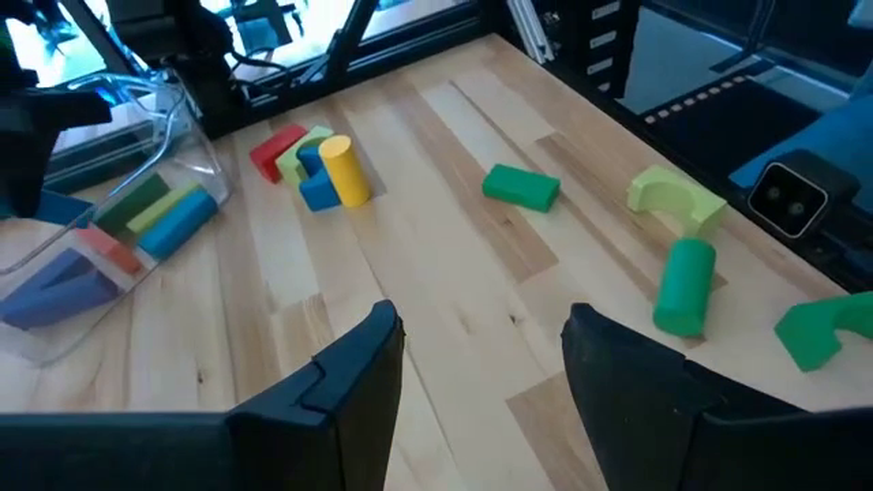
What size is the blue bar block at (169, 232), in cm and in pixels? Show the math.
Physical size ≈ 7.6 cm
Edge pixels: (148, 253), (210, 196)
Size in the image = √((210 - 148)² + (253 - 196)²) = 84 px
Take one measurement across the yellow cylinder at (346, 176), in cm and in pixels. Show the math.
Physical size ≈ 6.5 cm
Edge pixels: (331, 136), (358, 205)
Size in the image = √((358 - 331)² + (205 - 136)²) = 74 px
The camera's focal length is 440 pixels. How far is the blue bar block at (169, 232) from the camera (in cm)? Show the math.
Depth = focal length × physical size / size in the image = 440 × 7.6 / 84 = 39.8 cm
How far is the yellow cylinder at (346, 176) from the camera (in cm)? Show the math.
Depth = focal length × physical size / size in the image = 440 × 6.5 / 74 = 38.6 cm
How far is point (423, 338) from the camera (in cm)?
31.3
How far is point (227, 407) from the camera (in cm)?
30.4
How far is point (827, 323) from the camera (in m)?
0.244
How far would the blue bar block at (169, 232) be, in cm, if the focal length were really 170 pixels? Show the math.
Depth = focal length × physical size / size in the image = 170 × 7.6 / 84 = 15.4 cm
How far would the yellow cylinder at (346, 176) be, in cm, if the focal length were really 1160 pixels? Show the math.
Depth = focal length × physical size / size in the image = 1160 × 6.5 / 74 = 101.9 cm
